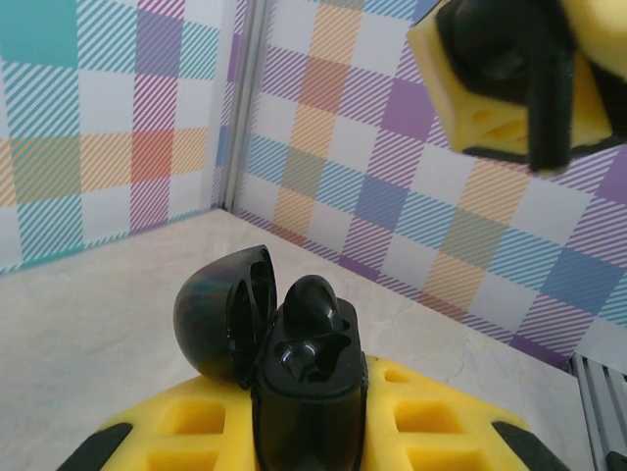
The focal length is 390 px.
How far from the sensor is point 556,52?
0.179ft

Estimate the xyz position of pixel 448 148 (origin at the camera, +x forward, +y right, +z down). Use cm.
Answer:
(65.4, 23.9, -15.0)

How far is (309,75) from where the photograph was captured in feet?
2.42

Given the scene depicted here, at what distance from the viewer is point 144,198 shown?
2.255 feet

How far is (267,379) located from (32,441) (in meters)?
0.37

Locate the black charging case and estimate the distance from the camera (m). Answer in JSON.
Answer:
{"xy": [309, 389], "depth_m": 0.065}

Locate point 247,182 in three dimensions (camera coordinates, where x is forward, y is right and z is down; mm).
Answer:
(874, -137, -124)

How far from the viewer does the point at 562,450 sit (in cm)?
44.2

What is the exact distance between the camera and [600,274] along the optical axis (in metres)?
0.59

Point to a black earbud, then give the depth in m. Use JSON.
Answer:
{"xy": [313, 302], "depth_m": 0.087}

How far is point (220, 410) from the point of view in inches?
2.63

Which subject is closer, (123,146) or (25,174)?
(25,174)

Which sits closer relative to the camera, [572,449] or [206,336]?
[206,336]

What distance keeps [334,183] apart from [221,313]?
720mm

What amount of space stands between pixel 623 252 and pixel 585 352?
0.18m

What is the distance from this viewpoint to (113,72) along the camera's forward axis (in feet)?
1.80

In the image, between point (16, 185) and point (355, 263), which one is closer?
point (16, 185)

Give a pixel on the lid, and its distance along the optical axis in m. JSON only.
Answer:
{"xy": [220, 329], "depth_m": 0.065}

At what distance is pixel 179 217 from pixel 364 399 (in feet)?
2.54

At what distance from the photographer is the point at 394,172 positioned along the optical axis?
2.329 feet
